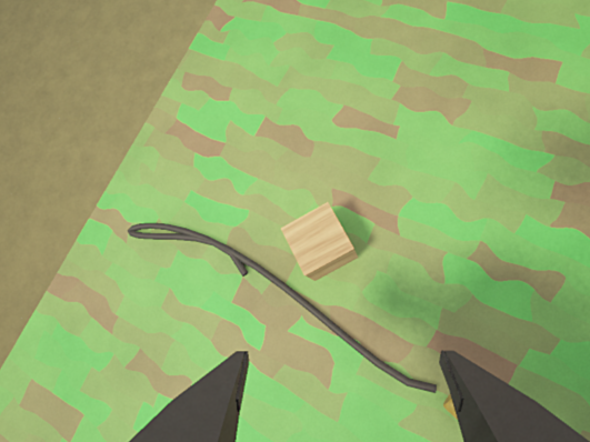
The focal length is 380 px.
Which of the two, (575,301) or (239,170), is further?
(239,170)

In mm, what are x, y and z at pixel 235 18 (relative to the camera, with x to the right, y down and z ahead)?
(-52, -175, 336)

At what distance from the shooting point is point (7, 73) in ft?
4.996

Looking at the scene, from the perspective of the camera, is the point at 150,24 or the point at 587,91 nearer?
the point at 587,91

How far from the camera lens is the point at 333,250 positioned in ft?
0.752

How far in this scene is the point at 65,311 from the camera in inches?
11.88

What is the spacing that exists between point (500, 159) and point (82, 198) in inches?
52.30

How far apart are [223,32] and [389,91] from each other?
15.6cm

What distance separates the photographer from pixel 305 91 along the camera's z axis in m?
0.301

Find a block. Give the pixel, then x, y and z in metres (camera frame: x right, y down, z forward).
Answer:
(319, 242), at (0.015, 0.013, 0.232)

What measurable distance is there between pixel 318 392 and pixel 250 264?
0.095 m

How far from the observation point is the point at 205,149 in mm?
309

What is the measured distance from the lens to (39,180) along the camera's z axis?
1.348 m

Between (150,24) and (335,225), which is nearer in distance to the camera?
(335,225)

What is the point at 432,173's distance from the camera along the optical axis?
0.260m

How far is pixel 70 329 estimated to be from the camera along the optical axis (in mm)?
297

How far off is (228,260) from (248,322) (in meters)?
0.047

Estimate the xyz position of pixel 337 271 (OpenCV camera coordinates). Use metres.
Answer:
(0.029, 0.034, 0.259)
